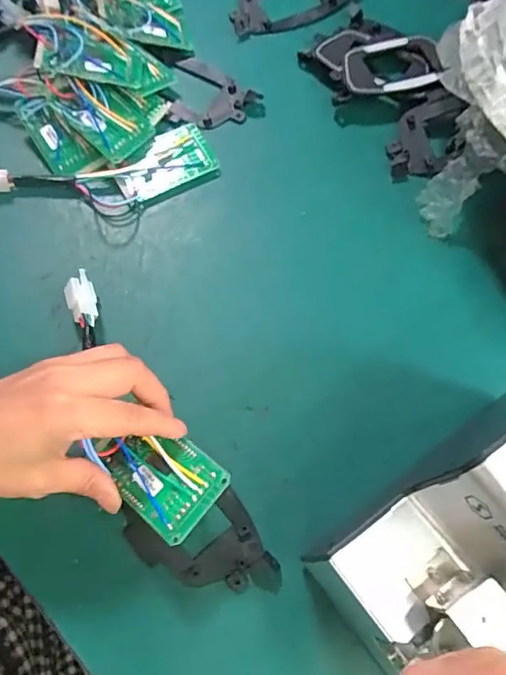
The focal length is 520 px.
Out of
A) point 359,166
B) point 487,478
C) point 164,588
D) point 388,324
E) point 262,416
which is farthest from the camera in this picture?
point 359,166

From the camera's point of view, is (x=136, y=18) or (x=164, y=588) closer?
(x=164, y=588)

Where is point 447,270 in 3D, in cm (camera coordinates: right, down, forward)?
(14.7, -4.9, 42.4)

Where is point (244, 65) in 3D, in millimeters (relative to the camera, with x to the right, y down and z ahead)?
(-10, -239, 492)

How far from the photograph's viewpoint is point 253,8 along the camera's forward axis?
1.710 ft

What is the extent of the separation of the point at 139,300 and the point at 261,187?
0.454 feet

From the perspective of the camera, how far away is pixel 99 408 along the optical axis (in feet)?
0.872

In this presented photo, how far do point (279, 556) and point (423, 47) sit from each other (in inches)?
17.50

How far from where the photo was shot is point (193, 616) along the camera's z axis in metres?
0.303

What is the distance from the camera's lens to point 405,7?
0.567 meters

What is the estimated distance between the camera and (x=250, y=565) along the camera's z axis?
1.037 ft

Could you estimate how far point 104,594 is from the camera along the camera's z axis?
0.304m

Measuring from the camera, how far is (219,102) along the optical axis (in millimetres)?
468

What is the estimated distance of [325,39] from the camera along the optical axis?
0.503 meters

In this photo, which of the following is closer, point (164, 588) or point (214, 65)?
point (164, 588)

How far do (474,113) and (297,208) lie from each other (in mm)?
135

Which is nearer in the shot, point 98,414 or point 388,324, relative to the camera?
point 98,414

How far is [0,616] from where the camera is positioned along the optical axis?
405 millimetres

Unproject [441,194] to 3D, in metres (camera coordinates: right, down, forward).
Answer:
(0.138, -0.105, 0.418)

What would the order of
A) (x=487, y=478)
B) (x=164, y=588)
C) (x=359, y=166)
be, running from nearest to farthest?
(x=487, y=478) → (x=164, y=588) → (x=359, y=166)

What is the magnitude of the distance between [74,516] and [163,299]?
0.547 ft

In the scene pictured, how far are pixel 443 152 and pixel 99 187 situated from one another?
285 mm
